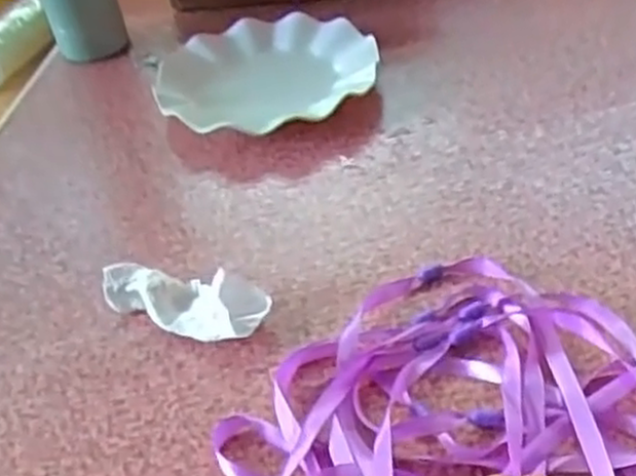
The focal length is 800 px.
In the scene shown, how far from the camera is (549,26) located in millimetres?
700

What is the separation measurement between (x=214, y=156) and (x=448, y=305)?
0.792 ft

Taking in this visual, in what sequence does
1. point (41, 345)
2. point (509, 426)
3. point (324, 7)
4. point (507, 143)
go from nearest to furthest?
point (509, 426), point (41, 345), point (507, 143), point (324, 7)

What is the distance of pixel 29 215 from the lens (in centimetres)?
58.4

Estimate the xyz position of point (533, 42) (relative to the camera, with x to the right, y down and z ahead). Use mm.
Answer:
(185, -168, 679)

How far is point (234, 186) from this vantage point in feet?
1.913

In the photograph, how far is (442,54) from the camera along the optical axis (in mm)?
686

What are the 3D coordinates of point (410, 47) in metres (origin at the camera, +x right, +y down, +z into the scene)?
(0.082, -0.168, 0.703)

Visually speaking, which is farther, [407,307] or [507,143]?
[507,143]

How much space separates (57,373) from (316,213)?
192mm

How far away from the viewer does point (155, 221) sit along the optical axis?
0.562m

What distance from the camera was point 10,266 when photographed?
544 millimetres

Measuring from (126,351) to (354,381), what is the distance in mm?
140

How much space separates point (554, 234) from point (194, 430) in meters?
0.247

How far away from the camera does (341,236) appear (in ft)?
1.716

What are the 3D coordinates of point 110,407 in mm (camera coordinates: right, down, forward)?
(-112, 92, 441)

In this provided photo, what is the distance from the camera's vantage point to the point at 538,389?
1.314ft

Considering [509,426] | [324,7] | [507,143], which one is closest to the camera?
[509,426]

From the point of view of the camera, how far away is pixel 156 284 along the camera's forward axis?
483 millimetres

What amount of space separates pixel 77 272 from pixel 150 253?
0.047 meters

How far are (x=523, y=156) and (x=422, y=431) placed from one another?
24.6 cm

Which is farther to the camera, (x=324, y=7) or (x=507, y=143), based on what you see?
(x=324, y=7)
